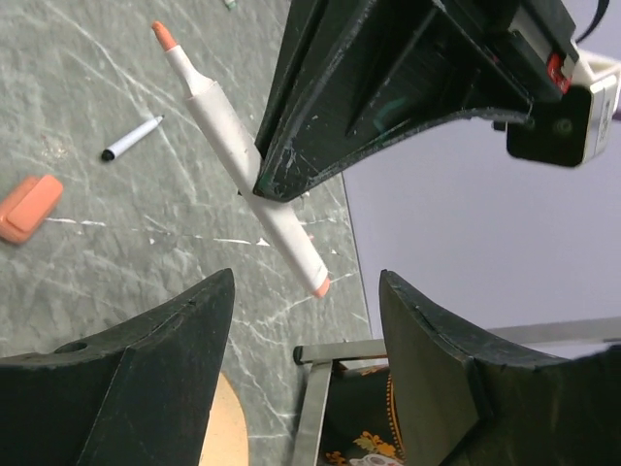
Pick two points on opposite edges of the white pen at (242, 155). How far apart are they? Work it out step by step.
Actual size ~ 1.2 cm
Endpoints: (225, 167), (255, 148)
Size in the image = sqrt((255 - 225)**2 + (167 - 148)**2) = 36 px
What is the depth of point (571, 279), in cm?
59.1
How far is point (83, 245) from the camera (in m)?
0.276
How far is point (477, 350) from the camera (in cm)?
7.1
